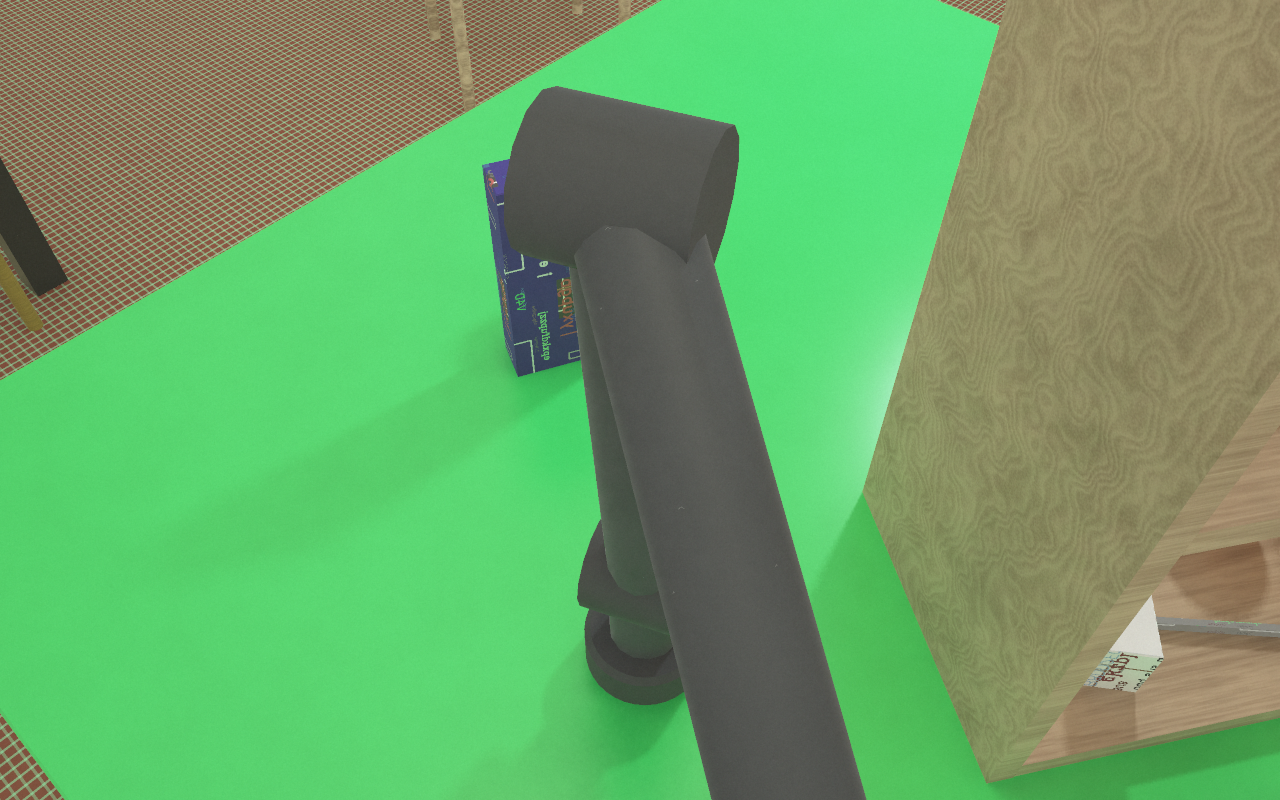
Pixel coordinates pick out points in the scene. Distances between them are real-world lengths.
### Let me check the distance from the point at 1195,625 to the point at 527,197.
The distance of the point at 1195,625 from the point at 527,197 is about 561 millimetres.

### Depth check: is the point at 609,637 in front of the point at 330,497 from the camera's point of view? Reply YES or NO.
YES

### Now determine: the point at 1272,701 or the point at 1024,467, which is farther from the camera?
Comparing the point at 1272,701 with the point at 1024,467, the object at greater depth is the point at 1272,701.

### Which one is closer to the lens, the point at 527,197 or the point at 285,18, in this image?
Of the point at 527,197 and the point at 285,18, the lower depth value goes to the point at 527,197.

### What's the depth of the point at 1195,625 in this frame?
Along the camera's viewing axis, the point at 1195,625 is 677 millimetres out.

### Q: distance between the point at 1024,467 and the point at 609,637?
The point at 1024,467 and the point at 609,637 are 274 millimetres apart.

